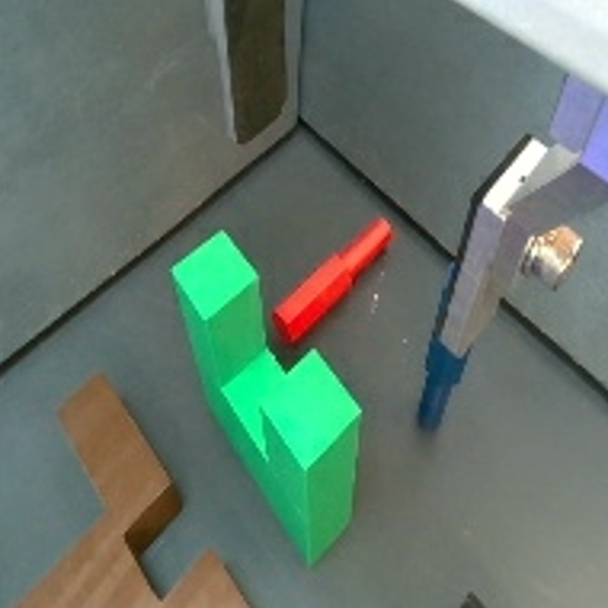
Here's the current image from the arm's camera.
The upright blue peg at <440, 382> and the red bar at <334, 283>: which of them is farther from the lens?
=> The red bar.
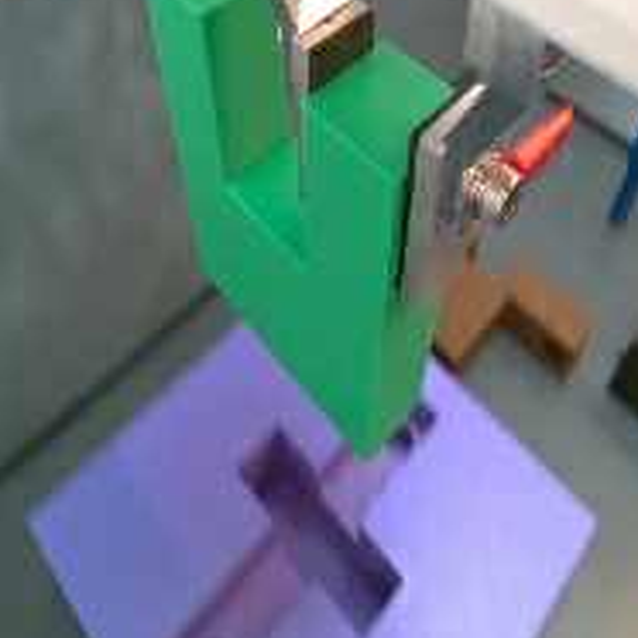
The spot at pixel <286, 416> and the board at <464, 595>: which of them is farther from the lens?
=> The spot at pixel <286, 416>.
